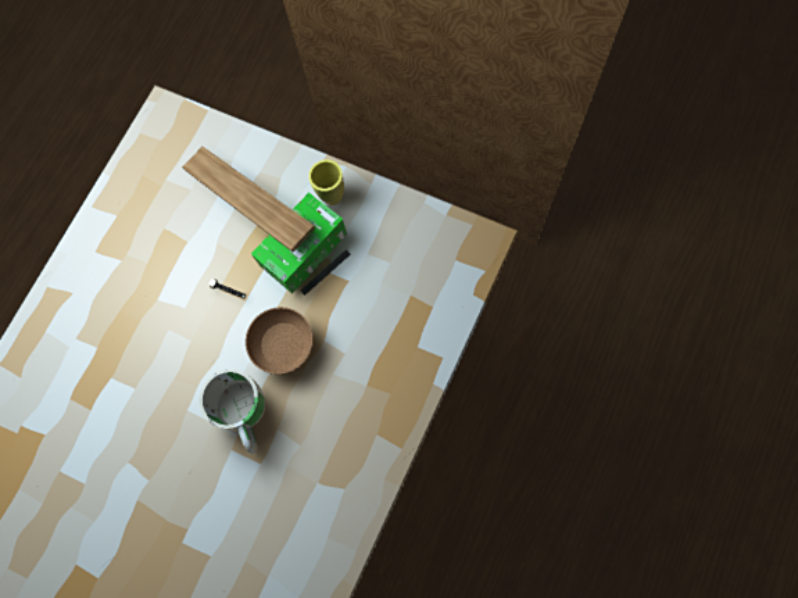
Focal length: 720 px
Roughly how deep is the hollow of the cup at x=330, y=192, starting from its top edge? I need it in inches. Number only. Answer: 2.5
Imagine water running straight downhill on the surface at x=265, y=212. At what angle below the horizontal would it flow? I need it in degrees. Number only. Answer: 16
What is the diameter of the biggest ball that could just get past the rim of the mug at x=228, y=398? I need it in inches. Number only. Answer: 2.6
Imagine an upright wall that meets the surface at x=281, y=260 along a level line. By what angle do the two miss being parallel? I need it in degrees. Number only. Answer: 90
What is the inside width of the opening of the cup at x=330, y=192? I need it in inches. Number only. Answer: 1.5
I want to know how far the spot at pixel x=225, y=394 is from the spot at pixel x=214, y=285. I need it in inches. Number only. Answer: 6.0
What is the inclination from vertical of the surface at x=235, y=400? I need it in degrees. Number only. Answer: 90
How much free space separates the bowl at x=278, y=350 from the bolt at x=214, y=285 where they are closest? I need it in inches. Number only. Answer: 1.8
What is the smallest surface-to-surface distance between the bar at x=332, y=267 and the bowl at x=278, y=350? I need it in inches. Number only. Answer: 1.4
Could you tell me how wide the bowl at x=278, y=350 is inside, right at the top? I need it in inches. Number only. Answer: 3.3
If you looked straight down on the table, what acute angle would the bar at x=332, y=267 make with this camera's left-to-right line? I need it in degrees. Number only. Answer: 43
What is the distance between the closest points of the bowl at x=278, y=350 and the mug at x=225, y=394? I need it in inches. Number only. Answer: 0.6
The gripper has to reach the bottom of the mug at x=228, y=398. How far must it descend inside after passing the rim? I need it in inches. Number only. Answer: 2.3
